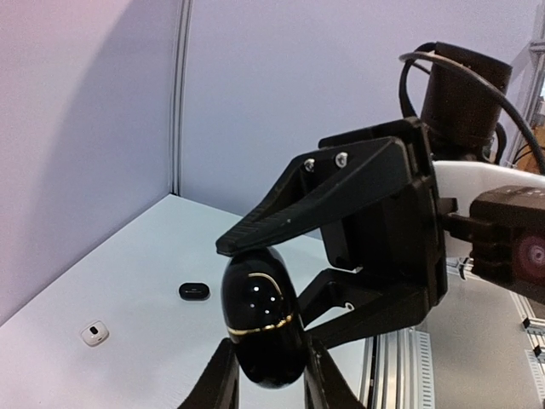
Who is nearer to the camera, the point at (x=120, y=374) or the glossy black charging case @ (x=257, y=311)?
glossy black charging case @ (x=257, y=311)
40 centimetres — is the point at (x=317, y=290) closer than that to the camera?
yes
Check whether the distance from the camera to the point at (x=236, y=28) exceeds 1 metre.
no
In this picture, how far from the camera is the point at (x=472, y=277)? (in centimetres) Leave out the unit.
77.6
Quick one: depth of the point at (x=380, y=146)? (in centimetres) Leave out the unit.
10.6
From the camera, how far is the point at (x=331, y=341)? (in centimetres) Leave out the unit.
10.9
